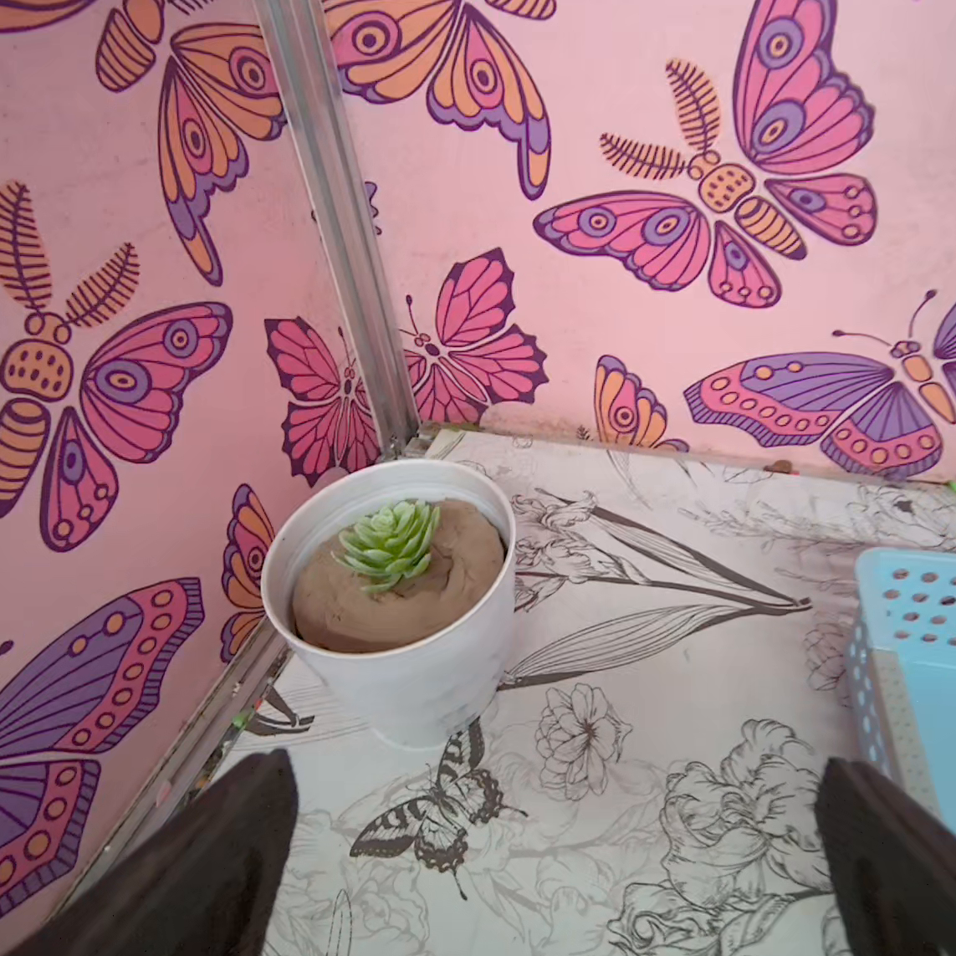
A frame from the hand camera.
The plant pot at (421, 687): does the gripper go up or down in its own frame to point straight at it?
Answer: Shift down.
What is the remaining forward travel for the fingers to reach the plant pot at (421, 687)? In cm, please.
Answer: Still 13.3 cm.
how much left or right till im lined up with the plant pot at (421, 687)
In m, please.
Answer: Probably 0.065 m left.
